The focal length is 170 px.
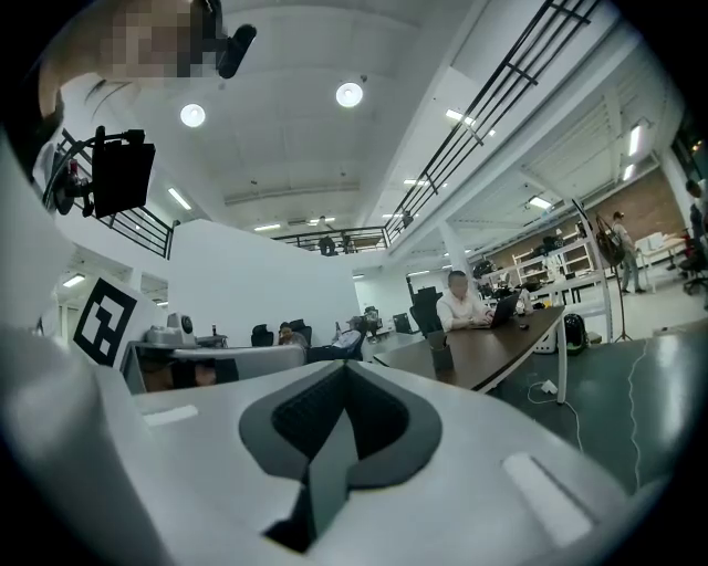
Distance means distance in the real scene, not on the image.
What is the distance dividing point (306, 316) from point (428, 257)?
15.386 feet

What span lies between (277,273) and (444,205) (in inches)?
132.20

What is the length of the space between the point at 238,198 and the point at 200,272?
4.448m

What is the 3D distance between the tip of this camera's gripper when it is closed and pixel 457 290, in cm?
164.8

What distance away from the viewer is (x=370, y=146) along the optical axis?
4.609 m

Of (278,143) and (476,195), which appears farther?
(278,143)

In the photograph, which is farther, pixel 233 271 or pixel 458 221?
pixel 458 221

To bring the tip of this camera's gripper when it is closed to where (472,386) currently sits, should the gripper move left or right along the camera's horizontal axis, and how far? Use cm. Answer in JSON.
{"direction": "right", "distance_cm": 41.0}

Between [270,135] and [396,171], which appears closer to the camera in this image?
[270,135]

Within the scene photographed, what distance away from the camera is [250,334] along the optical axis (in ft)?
8.367

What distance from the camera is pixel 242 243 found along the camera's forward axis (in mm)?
2929

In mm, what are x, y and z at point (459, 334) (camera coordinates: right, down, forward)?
(821, 419, 1123)

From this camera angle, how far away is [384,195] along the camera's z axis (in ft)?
22.803

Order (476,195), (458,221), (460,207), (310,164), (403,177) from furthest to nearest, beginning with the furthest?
(403,177) → (310,164) → (458,221) → (460,207) → (476,195)

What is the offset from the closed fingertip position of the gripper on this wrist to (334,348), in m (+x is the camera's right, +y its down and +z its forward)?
(-0.254, 0.954, 2.223)

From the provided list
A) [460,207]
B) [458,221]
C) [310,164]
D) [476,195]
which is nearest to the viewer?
[476,195]

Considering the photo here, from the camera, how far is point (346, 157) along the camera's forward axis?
4930 mm

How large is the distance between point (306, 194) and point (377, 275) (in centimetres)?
420.4

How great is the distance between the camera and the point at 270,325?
2679 millimetres

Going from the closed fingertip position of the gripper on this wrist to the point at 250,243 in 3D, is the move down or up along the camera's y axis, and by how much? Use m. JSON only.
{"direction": "up", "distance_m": 0.766}

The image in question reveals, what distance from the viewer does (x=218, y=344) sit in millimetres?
2049

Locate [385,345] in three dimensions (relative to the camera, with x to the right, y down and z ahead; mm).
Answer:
(987, 1967, 4766)

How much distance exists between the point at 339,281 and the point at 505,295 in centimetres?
290.1

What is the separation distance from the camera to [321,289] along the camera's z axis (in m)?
3.077

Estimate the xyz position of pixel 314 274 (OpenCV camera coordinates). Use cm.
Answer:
(-71.9, -9.8, 313.5)

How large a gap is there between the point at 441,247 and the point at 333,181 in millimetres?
4674

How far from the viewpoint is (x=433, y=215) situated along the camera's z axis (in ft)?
10.112
